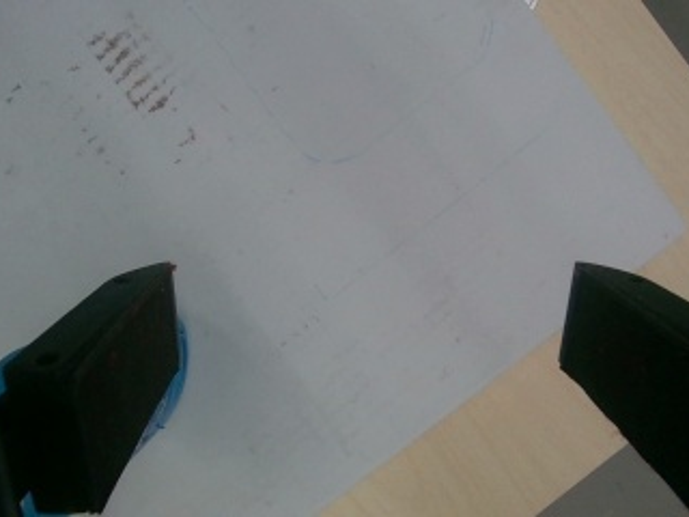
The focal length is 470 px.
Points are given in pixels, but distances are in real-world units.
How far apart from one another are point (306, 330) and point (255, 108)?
6.69 inches

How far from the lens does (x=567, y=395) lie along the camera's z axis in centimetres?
43.4

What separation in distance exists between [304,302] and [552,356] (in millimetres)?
238

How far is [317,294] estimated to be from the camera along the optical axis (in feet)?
1.17

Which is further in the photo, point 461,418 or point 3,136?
point 461,418

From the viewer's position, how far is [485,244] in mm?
370

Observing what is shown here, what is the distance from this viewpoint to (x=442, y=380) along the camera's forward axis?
0.36 meters

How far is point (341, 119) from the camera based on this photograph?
350 millimetres

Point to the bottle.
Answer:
(173, 365)

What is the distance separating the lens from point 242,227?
34.6cm

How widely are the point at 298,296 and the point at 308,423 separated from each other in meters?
0.10

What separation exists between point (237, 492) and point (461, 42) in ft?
1.28

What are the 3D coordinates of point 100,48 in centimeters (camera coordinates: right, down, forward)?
(-17.9, -15.4, 33.4)

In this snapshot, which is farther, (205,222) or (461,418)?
(461,418)

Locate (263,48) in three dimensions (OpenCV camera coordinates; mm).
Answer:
(-60, -155, 342)

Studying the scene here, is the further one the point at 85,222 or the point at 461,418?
the point at 461,418

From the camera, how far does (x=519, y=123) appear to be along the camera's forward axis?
0.38m

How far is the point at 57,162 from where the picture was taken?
1.092 ft
